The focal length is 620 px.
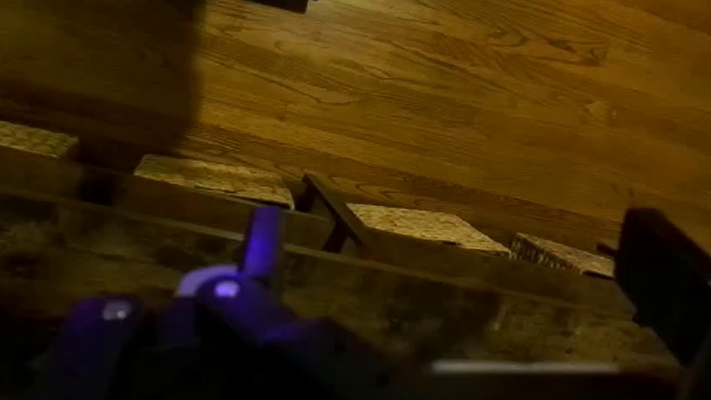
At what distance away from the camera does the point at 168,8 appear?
1412 millimetres

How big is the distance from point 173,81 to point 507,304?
37.80 inches

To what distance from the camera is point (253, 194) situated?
4.042 ft

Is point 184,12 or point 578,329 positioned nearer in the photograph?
point 578,329

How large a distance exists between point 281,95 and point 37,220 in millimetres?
880

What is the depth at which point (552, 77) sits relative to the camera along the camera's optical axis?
1.678 meters

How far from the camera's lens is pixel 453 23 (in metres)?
1.577

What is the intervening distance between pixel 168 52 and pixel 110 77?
145 millimetres

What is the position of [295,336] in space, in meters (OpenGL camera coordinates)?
(-0.009, -0.021, -0.095)

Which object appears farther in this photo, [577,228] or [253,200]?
[577,228]

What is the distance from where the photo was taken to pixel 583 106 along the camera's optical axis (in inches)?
67.74

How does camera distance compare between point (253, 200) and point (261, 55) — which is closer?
point (253, 200)

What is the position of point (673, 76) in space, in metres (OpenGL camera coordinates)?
(0.896, 0.350, -1.771)

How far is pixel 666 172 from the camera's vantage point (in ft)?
6.005

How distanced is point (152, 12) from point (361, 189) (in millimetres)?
664

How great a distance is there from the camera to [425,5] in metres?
1.548

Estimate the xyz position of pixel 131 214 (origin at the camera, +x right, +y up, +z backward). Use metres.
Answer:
(-0.264, -0.017, -0.725)

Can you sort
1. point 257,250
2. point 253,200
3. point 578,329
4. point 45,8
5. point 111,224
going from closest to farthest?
point 257,250 < point 111,224 < point 578,329 < point 253,200 < point 45,8

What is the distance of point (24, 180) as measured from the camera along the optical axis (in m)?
0.981

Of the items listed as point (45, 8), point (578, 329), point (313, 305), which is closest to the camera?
point (313, 305)

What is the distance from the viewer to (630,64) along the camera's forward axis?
1.729 m

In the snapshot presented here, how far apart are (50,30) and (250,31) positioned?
0.447 metres

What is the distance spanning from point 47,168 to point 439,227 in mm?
820
